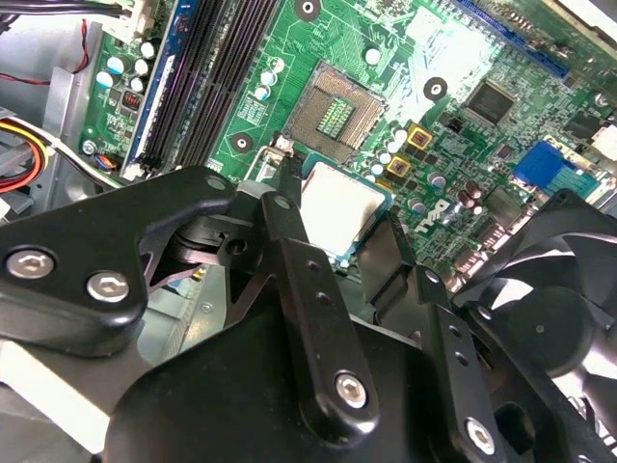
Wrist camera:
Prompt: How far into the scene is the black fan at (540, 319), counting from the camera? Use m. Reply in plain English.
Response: Maybe 0.151 m.

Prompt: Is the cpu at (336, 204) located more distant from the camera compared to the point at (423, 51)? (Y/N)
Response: N

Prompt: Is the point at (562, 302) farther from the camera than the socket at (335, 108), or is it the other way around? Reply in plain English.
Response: The socket at (335, 108), by depth.

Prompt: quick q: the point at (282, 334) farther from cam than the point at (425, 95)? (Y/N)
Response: N

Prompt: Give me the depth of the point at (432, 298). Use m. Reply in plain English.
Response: Maybe 0.110 m.

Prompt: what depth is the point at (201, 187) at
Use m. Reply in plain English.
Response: Approximately 0.101 m.

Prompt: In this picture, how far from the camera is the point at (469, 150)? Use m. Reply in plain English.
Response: 0.212 m or so.

